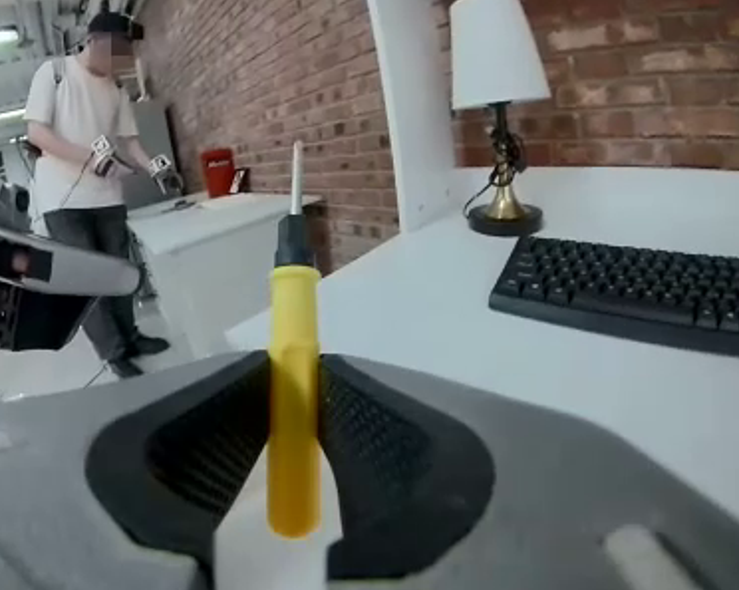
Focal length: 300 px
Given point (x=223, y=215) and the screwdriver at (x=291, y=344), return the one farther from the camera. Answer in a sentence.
Point (x=223, y=215) is further away.

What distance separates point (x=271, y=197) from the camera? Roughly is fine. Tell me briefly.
About 1173 mm from the camera.

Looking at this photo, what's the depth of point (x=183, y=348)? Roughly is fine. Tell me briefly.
Depth: 1497 mm.

